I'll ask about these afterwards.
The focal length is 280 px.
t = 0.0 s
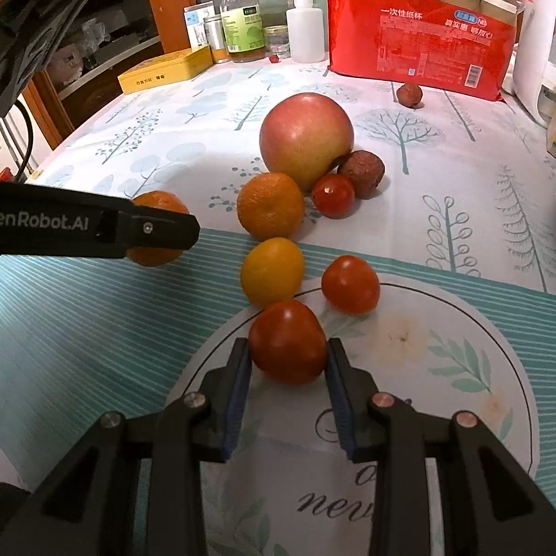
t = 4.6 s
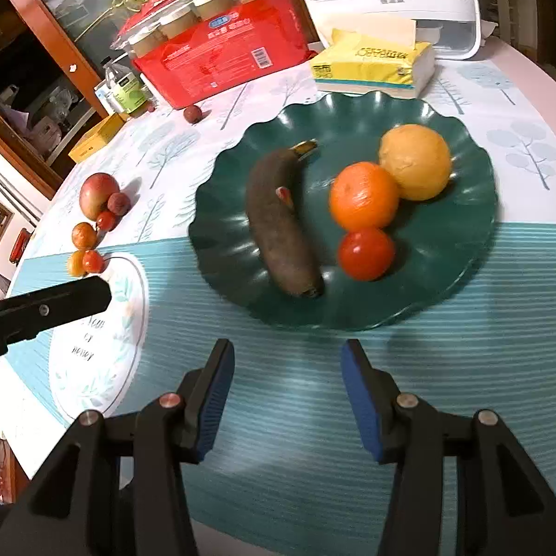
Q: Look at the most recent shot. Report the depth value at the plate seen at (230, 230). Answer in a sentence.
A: The depth at the plate seen at (230, 230) is 0.224 m.
